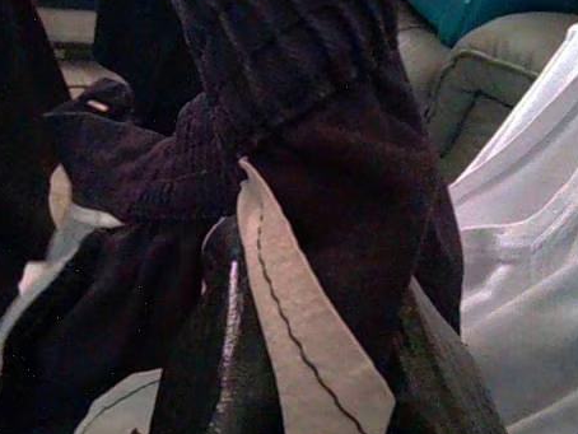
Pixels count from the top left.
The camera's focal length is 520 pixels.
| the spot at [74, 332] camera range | 11.4 centimetres |
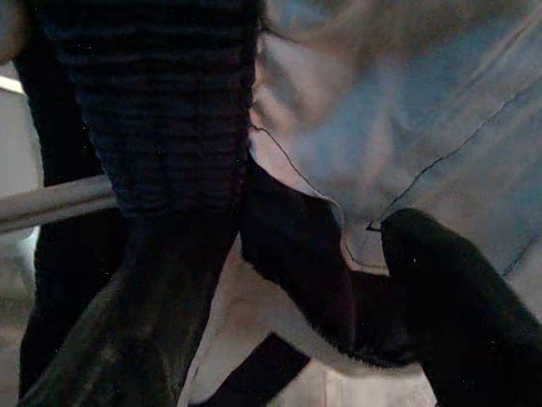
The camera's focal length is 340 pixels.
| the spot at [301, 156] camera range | 9.0 centimetres |
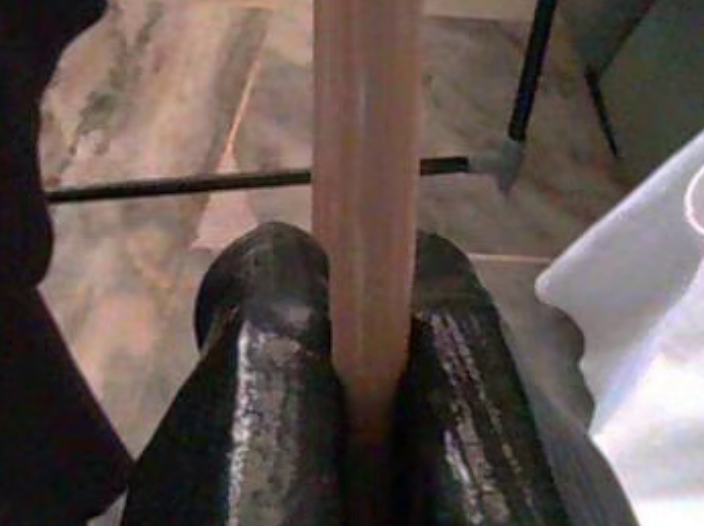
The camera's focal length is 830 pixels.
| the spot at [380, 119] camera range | 6.4 centimetres |
